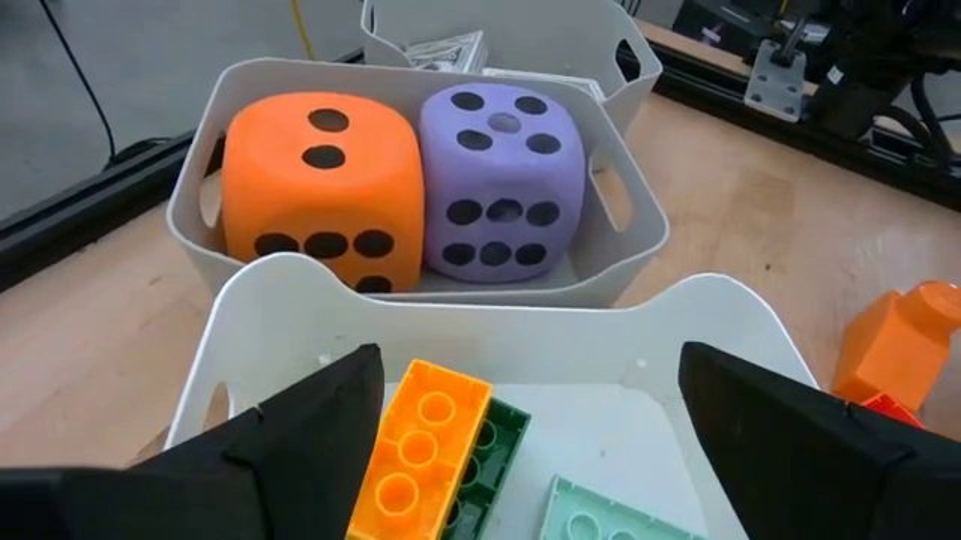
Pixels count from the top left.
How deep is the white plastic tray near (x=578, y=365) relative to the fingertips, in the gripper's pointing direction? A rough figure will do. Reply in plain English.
Roughly 10 cm ahead of the tips.
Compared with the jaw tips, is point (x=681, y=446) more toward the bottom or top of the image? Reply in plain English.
Point (x=681, y=446) is closer to the bottom edge than the jaw tips.
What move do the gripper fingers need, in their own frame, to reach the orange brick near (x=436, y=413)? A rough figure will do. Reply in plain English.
The orange brick near (x=436, y=413) is 3 cm left, 5 cm down and 5 cm forward.
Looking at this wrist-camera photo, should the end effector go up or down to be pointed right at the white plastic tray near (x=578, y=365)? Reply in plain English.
I'd say down.
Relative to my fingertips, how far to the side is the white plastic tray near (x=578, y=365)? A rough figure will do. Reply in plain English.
Should be 3 cm right.
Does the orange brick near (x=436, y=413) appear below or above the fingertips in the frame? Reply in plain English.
In the frame, the orange brick near (x=436, y=413) is below the fingertips.
